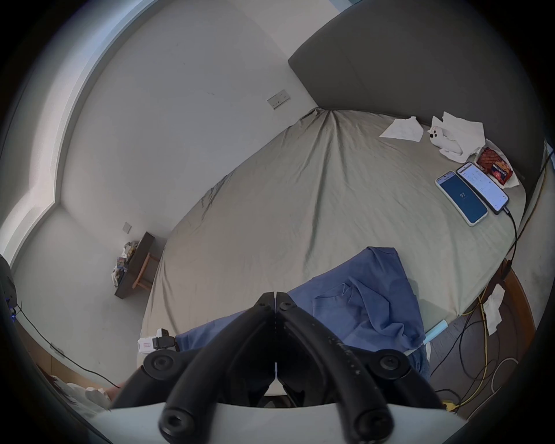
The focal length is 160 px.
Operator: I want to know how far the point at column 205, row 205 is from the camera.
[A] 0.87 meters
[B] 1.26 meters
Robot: [B]
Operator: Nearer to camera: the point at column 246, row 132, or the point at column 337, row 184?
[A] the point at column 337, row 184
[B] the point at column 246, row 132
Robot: [A]
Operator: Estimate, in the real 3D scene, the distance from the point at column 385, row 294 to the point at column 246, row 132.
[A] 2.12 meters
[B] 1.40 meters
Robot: [B]
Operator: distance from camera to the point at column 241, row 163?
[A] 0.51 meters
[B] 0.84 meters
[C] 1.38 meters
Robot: [C]
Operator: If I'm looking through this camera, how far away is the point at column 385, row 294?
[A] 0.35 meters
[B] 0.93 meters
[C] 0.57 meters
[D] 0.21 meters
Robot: [D]
